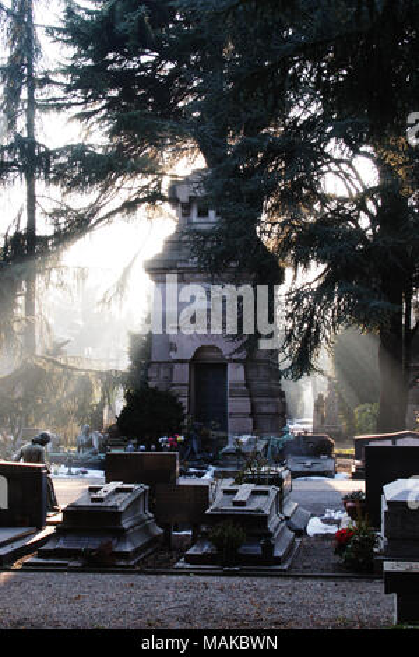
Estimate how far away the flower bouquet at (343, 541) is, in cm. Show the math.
Edge pixels: (350, 527), (336, 554)
Real size ≈ 34.0 cm
Apparent size = √((350 - 336)² + (554 - 527)²) = 30 px
Focal length ≈ 810 px
Depth = focal length × real size / apparent size = 810 × 34.0 / 30 = 918.0 cm
